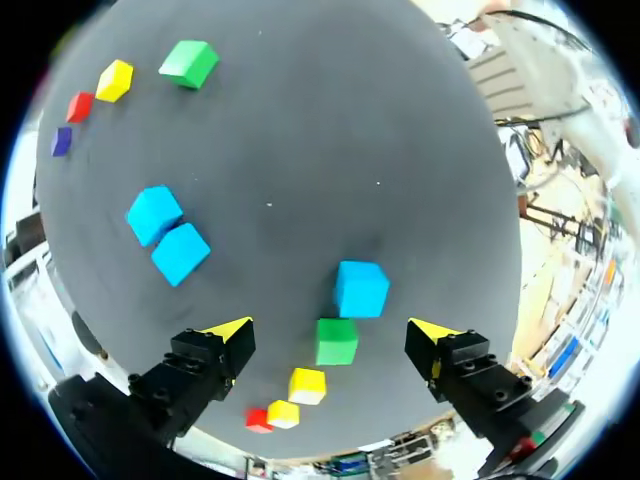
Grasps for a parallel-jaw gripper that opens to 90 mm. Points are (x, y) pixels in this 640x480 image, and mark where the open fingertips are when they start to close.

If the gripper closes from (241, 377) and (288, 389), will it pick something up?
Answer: No

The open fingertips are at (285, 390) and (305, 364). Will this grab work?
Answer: Yes

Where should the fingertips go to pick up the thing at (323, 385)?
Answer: [[281, 376], [329, 384]]

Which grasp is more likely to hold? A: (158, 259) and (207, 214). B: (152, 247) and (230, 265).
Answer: A

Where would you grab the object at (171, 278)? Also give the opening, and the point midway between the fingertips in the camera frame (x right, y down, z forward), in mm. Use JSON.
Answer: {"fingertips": [[191, 292], [197, 202]], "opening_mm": 77, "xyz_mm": [-106, 5, 138]}

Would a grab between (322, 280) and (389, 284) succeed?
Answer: Yes

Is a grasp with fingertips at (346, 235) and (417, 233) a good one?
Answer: No

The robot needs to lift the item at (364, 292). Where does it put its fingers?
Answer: [[320, 284], [391, 279]]

